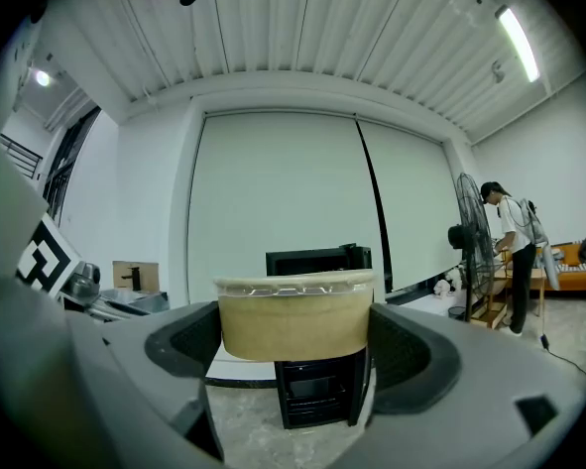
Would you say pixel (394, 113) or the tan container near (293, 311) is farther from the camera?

It's pixel (394, 113).

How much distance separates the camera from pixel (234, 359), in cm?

85.9 centimeters, roughly.

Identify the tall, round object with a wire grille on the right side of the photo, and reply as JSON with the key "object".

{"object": "fan"}

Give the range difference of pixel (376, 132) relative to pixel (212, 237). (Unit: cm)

Pixel (376, 132) is farther by 34.7 centimeters.

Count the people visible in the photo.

One person

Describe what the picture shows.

A gripper holds a round tan tub with a clear lid in a white-walled room, with a black appliance and large pale blinds behind it and a person standing near a fan on the right.

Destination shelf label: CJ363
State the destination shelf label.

CJ363

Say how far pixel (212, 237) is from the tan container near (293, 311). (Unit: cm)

127.4 centimeters

